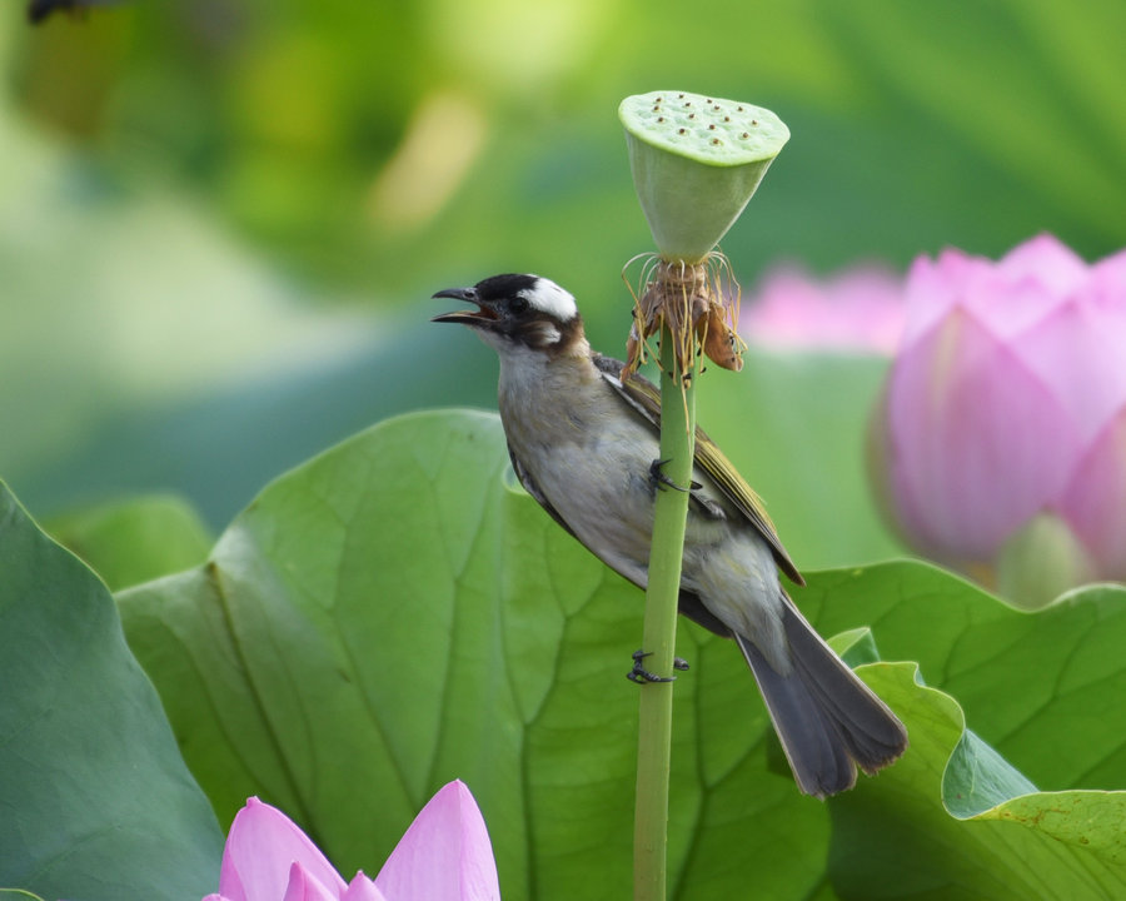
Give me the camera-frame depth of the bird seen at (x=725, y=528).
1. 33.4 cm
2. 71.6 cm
2

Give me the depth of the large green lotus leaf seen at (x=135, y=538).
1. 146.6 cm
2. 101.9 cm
2

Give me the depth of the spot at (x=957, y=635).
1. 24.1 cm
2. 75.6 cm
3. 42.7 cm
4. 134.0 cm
2

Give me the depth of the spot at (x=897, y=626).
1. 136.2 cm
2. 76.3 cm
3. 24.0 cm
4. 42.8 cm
2

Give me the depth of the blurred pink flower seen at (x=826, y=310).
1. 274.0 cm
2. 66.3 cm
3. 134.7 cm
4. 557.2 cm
3

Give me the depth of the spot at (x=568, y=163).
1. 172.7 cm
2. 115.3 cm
1

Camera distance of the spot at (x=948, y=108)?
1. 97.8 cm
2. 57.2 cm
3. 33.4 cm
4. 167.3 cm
4

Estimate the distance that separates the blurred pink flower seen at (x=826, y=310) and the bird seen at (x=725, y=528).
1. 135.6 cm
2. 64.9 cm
2

